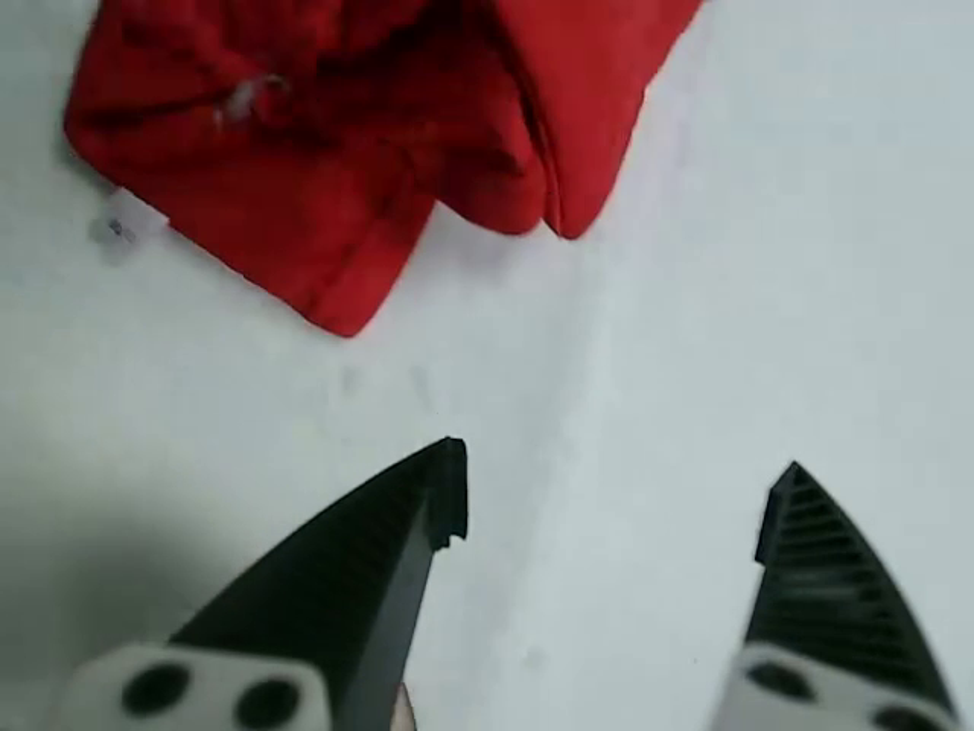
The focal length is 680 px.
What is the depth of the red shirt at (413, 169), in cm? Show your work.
Real size ≈ 15.2 cm
Opposite edges: (95, 169), (618, 169)
Apparent size = 618 − 95 = 523 px
Depth = focal length × real size ÷ apparent size = 680 × 15.2 ÷ 523 = 19.8 cm
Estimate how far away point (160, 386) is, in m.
0.218
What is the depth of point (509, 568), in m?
0.244
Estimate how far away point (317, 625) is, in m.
0.086
